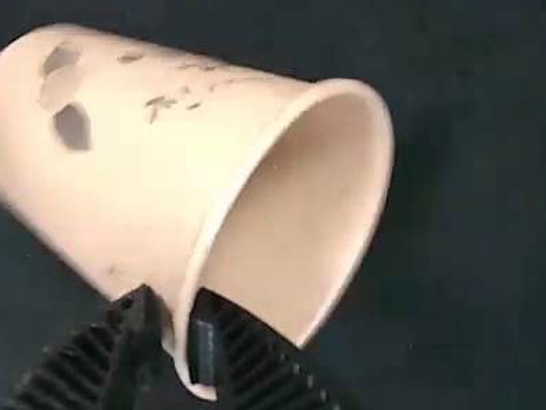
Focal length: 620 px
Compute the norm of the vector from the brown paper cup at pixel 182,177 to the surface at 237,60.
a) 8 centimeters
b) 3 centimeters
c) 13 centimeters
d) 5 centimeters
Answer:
a) 8 centimeters
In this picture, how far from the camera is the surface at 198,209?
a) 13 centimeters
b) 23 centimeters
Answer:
a) 13 centimeters
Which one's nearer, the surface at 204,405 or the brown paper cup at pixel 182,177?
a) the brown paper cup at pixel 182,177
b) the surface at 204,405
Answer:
a) the brown paper cup at pixel 182,177
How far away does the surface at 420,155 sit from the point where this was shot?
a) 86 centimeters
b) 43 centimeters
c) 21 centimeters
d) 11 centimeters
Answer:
c) 21 centimeters
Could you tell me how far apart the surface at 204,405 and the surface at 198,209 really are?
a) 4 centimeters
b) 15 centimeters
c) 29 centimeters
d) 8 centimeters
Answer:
b) 15 centimeters
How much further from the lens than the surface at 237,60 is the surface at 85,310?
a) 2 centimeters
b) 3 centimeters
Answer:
b) 3 centimeters
